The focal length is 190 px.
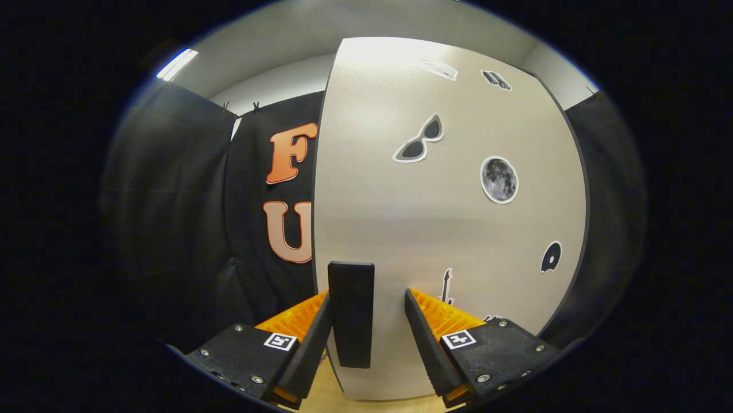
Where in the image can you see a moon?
(499, 179)

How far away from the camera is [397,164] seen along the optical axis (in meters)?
0.14

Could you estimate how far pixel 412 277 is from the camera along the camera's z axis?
0.14 meters
